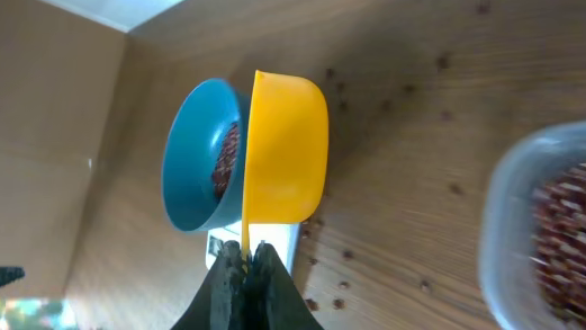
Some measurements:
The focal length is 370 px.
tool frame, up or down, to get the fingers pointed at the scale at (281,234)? down
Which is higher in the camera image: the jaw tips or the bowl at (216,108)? the bowl at (216,108)
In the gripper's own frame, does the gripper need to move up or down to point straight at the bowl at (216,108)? down
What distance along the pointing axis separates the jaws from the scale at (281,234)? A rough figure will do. around 230 mm
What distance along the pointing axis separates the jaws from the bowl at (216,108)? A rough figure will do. around 349 mm
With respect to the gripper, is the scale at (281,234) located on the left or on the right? right
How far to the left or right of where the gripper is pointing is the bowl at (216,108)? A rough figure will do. 49 mm to the left
